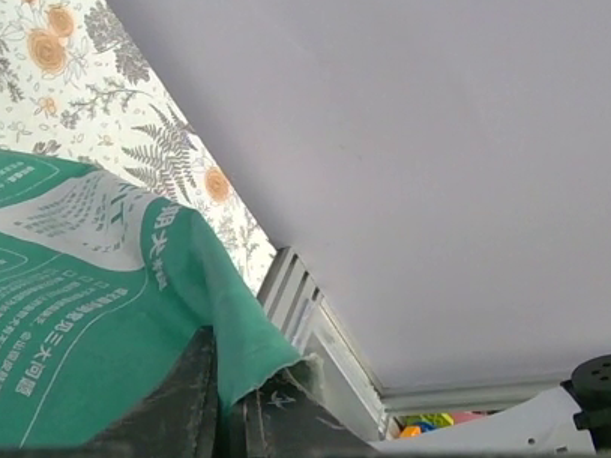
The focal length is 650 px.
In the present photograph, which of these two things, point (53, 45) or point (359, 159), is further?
point (359, 159)

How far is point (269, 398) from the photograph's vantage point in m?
0.10

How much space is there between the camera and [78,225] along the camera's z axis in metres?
0.18

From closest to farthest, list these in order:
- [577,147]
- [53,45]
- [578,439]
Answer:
1. [578,439]
2. [53,45]
3. [577,147]

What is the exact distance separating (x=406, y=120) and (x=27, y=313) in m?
0.56

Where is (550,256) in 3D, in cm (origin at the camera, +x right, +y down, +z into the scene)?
(26.9, 3.1, 74.1)

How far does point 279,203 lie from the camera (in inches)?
31.04

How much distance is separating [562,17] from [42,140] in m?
0.46

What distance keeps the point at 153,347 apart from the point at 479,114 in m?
0.56

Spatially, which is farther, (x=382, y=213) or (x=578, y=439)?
(x=382, y=213)

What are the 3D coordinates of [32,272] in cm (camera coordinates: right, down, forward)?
(-7.4, 1.2, 16.8)

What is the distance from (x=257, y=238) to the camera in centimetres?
77.7

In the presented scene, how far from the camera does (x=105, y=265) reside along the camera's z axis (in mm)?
167

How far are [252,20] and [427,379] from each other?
55.2 centimetres

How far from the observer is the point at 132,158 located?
0.63m

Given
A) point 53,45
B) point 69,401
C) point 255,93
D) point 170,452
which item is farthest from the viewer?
point 255,93

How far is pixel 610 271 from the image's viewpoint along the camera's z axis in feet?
2.40

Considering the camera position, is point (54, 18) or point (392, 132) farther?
point (392, 132)

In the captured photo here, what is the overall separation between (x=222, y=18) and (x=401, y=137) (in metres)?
0.22

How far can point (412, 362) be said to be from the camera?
2.997ft

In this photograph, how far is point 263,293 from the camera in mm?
765

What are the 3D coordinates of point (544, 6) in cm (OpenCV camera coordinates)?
(20.2, -18.9, 57.8)

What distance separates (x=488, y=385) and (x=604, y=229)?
29.2cm
